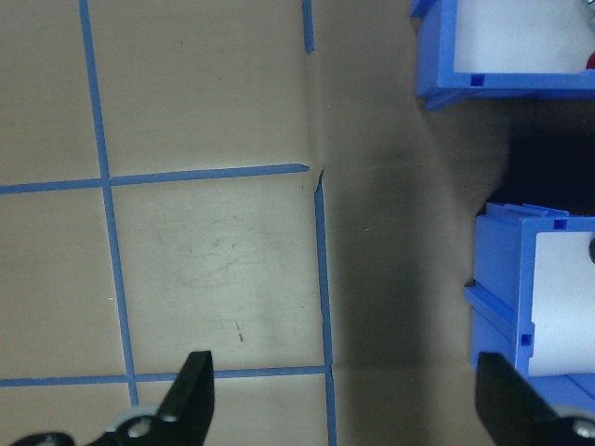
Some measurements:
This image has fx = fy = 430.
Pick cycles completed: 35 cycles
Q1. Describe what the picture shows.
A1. A robot gripper is held above a pale, scuffed surface marked with a grid of blue lines, with blue and white box-like containers on the right.

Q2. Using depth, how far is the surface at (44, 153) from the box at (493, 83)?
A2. Just about 47.2 centimeters.

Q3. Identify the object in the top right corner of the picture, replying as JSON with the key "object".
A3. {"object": "blue bin with a white interior"}

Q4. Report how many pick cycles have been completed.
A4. 35 cycles

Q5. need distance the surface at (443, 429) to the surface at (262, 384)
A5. My estimate is 22.4 centimeters.

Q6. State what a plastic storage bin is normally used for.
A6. Holding and organizing items

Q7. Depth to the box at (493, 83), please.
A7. The depth is 33.0 centimeters.

